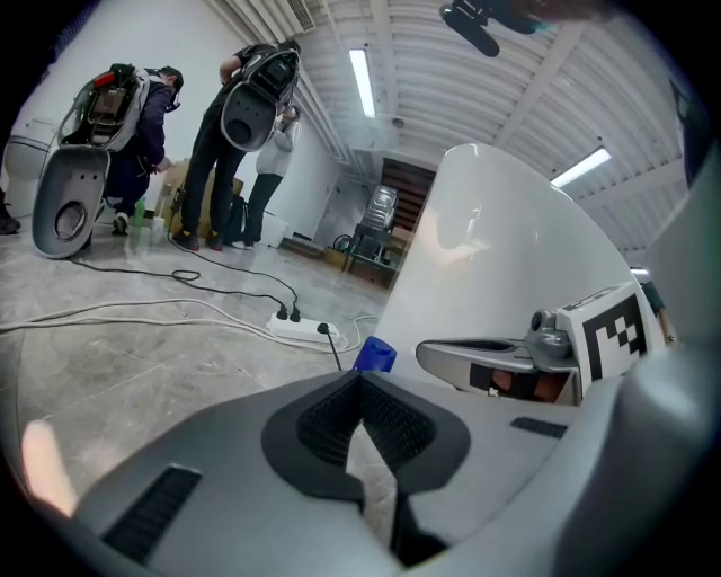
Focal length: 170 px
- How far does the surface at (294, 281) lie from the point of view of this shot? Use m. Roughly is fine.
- 1.10 m
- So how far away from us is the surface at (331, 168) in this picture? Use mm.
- 3934 mm
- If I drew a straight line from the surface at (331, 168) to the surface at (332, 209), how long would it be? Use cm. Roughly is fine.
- 128 cm
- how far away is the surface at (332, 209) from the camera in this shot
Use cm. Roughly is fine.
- 500 cm
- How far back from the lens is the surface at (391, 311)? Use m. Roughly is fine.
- 0.33 m
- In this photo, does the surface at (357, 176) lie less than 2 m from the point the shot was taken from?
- no
